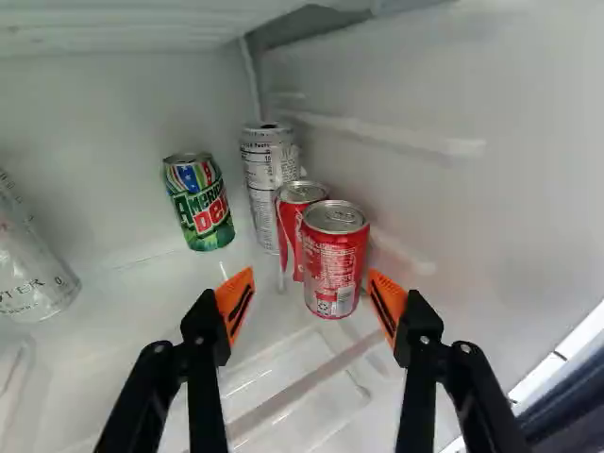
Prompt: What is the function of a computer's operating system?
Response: It manages the computer's hardware and allows other programs to run.

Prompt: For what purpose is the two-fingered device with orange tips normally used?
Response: It is normally used to grasp and move objects.

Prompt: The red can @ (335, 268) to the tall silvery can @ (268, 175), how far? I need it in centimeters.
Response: 12.7

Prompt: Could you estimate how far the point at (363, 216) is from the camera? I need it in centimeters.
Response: 18.4

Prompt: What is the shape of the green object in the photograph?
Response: A short cylinder

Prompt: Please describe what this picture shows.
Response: A gripper with orange-tipped fingers reaches towards several drink cans inside a white compartment that resembles a refrigerator.

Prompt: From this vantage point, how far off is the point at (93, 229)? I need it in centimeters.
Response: 26.6

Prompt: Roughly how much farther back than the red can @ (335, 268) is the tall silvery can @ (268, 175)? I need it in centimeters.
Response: 5.9

